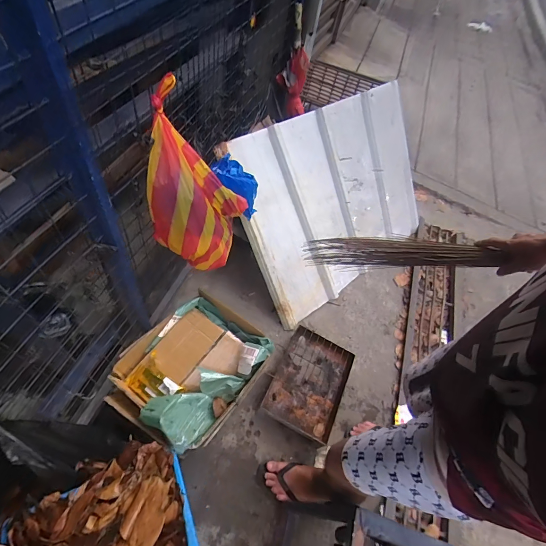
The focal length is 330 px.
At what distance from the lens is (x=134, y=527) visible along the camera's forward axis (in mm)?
512

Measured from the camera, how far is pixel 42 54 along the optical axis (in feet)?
1.328

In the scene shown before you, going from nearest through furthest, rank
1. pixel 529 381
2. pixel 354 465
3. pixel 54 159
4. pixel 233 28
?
pixel 529 381
pixel 54 159
pixel 354 465
pixel 233 28

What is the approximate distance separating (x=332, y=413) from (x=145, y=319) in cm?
73.9

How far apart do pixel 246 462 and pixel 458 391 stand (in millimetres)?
880

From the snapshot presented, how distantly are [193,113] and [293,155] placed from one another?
578mm

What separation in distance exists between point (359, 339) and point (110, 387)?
1.001 meters

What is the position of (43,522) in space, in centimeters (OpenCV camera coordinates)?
(-35.5, 38.6, 51.2)

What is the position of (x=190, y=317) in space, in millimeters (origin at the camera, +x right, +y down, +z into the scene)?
(-255, 137, 1023)

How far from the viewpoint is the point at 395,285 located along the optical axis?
167.0cm

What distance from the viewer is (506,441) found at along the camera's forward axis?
327 millimetres

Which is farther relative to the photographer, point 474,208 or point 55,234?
point 474,208

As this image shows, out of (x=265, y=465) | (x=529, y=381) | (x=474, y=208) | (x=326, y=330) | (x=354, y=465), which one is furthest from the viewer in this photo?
(x=474, y=208)

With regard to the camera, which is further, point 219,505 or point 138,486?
point 219,505

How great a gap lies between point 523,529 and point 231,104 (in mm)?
1229

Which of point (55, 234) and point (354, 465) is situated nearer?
point (55, 234)

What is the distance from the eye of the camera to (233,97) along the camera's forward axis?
3.660 ft

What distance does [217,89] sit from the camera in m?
0.986

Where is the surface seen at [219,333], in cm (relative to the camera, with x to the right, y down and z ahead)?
(-16.3, 18.6, 101.1)

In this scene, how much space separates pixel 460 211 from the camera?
7.478ft

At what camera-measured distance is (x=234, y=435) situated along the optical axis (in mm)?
1114

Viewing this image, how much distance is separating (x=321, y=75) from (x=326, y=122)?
588mm

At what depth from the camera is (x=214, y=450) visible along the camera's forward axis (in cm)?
108.2
